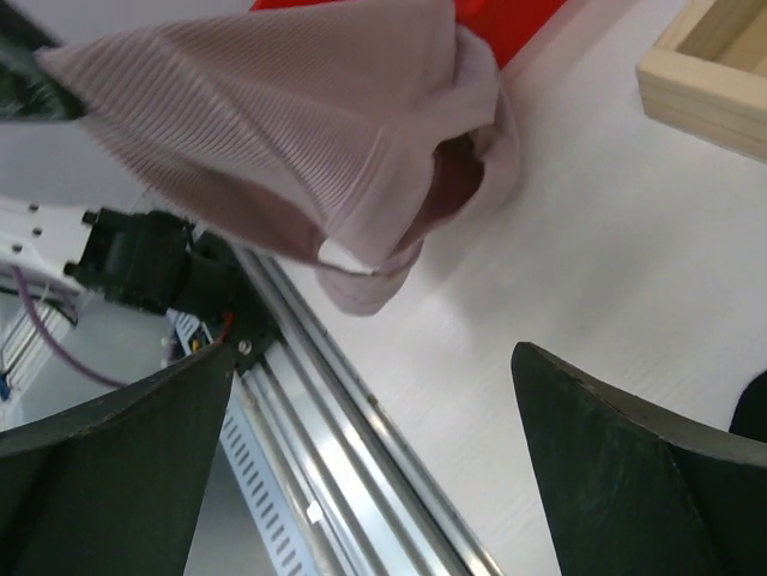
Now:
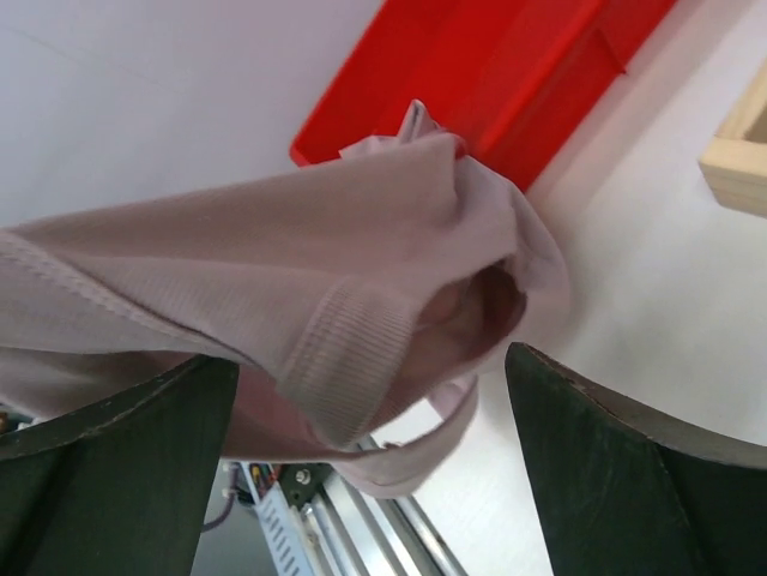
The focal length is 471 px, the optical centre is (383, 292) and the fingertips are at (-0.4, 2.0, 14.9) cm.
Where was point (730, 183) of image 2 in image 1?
[658, 91]
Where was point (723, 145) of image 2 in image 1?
[658, 55]
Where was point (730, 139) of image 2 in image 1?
[665, 50]
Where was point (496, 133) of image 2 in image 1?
[482, 1]
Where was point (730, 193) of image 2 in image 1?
[656, 102]
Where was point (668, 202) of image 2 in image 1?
[606, 106]
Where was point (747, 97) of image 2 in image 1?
[685, 13]
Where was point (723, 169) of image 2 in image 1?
[654, 77]
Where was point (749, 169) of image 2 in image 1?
[674, 77]
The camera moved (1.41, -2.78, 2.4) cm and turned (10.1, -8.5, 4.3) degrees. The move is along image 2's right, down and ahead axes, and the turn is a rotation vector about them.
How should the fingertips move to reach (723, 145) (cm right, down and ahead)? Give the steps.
In image 1: (658, 55)
Lens distortion: small, but the shift is too small to rely on once the turn is undone
Depth ~ 23.8 cm
Right of the camera ~ 17.4 cm
Down from the camera ~ -7.5 cm
Offset = (right, down, depth) - fingertips = (17.4, -7.5, 23.8) - (-0.4, 2.0, 14.9) = (17.8, -9.5, 8.9) cm
Would closing now pinch that exact spot? no
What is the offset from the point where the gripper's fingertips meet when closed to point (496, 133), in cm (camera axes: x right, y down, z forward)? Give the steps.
In image 1: (482, 1)
Lens distortion: too large to triangulate
Depth ~ 32.2 cm
Right of the camera = (x - centre x) * depth / focal length = (496 - 383) * 32.2 / 471 = 7.7 cm
Down from the camera = (y - centre y) * depth / focal length = (133 - 292) * 32.2 / 471 = -10.9 cm
Offset = (right, down, depth) - fingertips = (7.7, -10.9, 32.2) - (-0.4, 2.0, 14.9) = (8.1, -12.9, 17.3) cm
Would closing now pinch that exact spot? no
